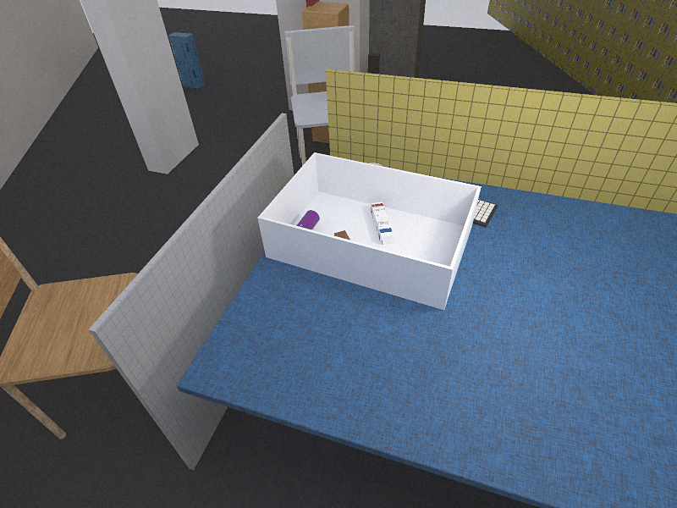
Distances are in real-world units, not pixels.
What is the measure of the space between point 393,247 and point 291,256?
0.341 metres

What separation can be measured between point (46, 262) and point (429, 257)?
7.269 feet

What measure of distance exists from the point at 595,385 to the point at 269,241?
98.4 cm

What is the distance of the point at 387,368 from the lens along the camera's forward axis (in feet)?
3.762

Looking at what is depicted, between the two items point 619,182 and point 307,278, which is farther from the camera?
point 619,182

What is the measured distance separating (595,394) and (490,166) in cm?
98.9

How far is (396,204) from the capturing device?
1.597 m

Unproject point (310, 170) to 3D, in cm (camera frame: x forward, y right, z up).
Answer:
(158.9, -10.3, 30.2)

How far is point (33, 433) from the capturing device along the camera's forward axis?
1.772m

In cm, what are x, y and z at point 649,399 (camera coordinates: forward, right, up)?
(106.2, 75.3, -35.1)

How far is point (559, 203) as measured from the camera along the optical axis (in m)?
1.610

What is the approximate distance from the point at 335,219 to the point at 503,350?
28.45 inches

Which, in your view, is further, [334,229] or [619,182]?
[619,182]

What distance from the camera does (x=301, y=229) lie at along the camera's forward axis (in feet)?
4.263

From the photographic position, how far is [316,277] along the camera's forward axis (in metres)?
1.389

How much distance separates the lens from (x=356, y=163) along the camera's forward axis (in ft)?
5.081

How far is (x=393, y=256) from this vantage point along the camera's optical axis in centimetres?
121.7

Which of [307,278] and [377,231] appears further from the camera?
[377,231]

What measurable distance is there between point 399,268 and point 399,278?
41 millimetres

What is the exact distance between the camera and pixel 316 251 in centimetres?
133.9

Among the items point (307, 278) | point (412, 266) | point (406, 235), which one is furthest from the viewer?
point (406, 235)

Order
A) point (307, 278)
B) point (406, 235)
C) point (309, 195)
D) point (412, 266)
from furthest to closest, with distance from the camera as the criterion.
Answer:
point (309, 195) → point (406, 235) → point (307, 278) → point (412, 266)

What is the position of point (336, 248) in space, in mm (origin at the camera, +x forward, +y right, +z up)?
(1291, -6, 16)
